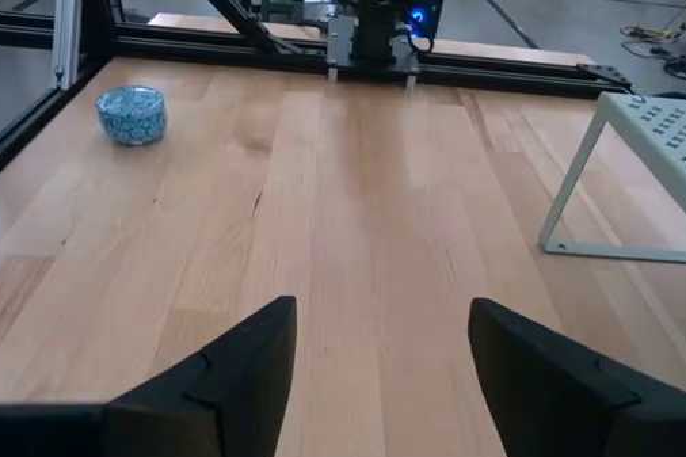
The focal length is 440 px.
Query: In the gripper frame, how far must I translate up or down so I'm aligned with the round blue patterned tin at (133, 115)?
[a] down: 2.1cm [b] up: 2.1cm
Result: [b]
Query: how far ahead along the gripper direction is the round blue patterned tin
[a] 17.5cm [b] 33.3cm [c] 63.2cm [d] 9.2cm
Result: [b]
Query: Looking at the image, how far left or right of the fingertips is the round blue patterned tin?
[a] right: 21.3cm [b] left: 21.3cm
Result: [b]
